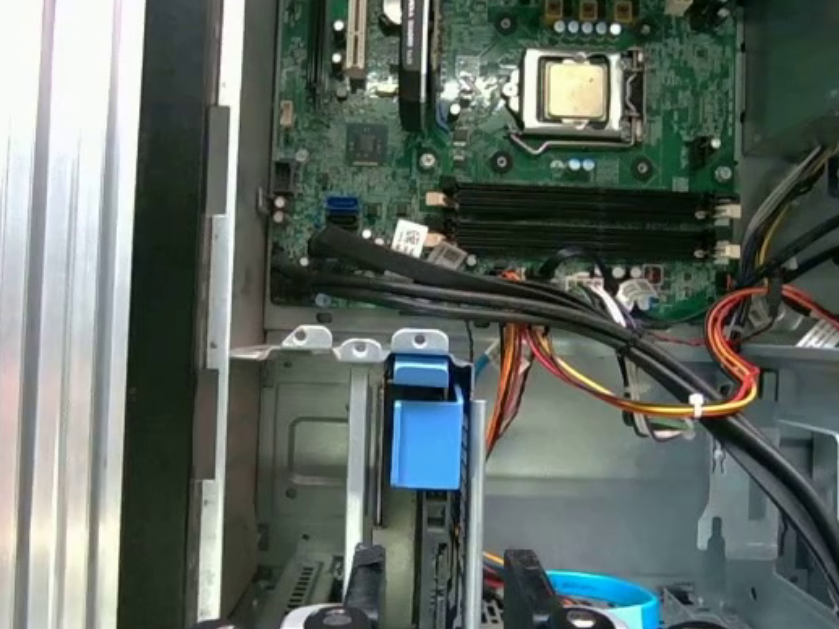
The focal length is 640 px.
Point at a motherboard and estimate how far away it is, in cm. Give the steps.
Pixel: (509, 91)
Endpoints: (276, 116), (735, 120)
Apparent size = √((735 - 276)² + (120 - 116)²) = 459 px
Actual size ≈ 24.2 cm
Depth = focal length · actual size / apparent size = 640 · 24.2 / 459 = 33.7 cm
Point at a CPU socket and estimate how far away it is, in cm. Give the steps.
Pixel: (569, 94)
Endpoints: (504, 96), (641, 99)
Apparent size = √((641 - 504)² + (99 - 96)²) = 137 px
Actual size ≈ 7.3 cm
Depth = focal length · actual size / apparent size = 640 · 7.3 / 137 = 34.1 cm
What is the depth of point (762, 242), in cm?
32.9
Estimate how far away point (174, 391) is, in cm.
17.6
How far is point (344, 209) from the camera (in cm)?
32.9
